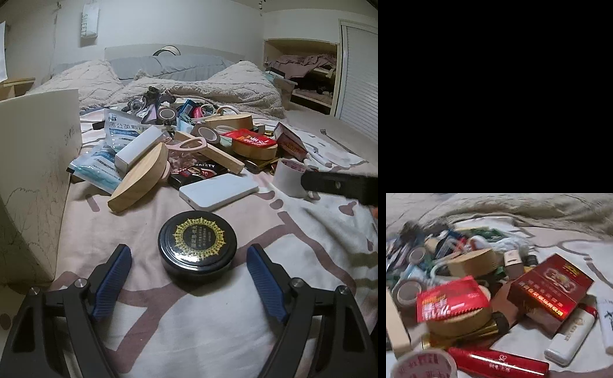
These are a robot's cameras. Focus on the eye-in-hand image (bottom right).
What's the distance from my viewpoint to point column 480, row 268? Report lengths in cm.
The distance from the camera to point column 480, row 268 is 22 centimetres.
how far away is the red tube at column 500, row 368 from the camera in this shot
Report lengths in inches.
The red tube at column 500, row 368 sits 5 inches from the camera.
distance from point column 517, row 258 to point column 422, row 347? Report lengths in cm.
Point column 422, row 347 lies at a distance from point column 517, row 258 of about 15 centimetres.
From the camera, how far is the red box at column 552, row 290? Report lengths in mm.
The estimated depth of the red box at column 552, row 290 from the camera is 180 millimetres.
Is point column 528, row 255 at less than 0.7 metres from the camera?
yes
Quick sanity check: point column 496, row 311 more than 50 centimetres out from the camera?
no
